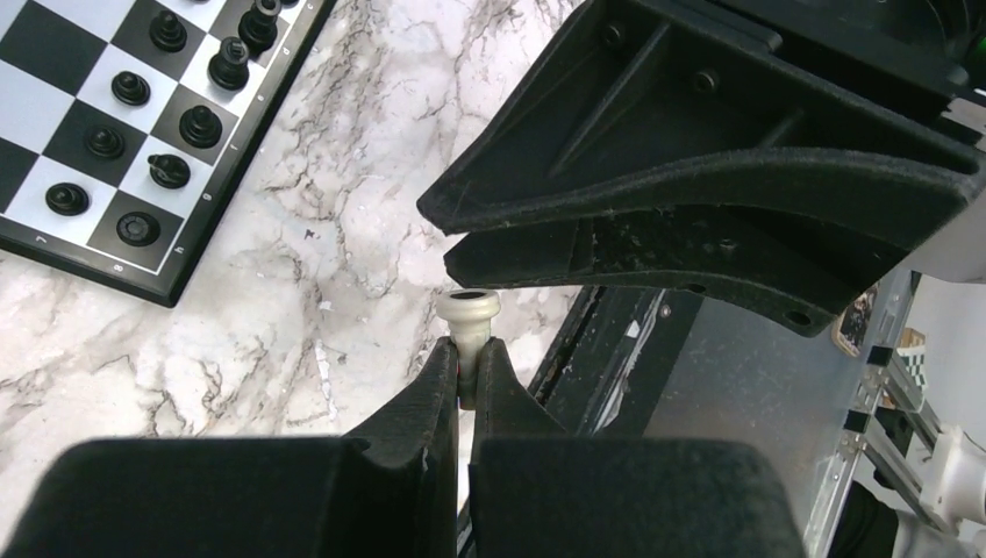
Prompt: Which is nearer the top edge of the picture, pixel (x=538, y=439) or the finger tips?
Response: The finger tips.

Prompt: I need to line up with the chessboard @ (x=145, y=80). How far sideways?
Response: Left by 17.1 cm.

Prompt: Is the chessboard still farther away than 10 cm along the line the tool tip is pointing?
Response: Yes.

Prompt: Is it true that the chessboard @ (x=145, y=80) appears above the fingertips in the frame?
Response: Yes.

